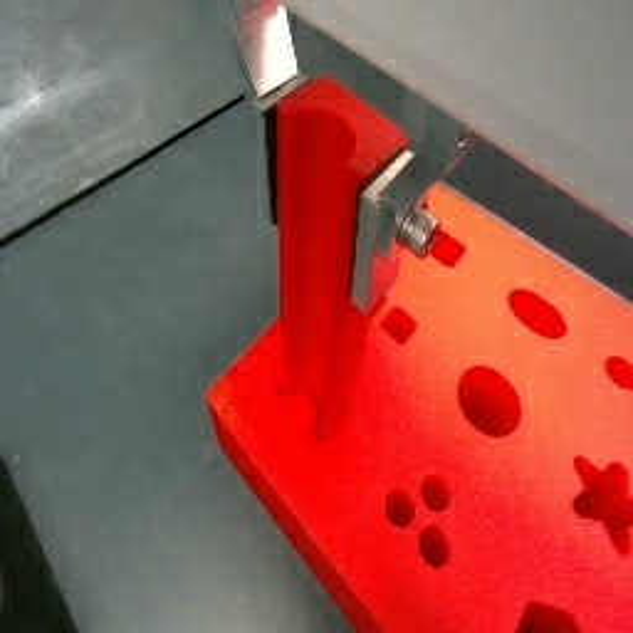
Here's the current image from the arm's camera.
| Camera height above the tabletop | 24.3 cm |
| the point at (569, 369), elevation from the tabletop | 4.8 cm |
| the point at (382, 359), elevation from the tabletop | 4.8 cm |
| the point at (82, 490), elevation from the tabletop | 0.0 cm |
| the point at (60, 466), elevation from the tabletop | 0.0 cm |
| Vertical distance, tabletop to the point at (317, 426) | 5.2 cm |
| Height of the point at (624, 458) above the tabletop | 4.8 cm |
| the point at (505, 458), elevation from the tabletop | 4.8 cm |
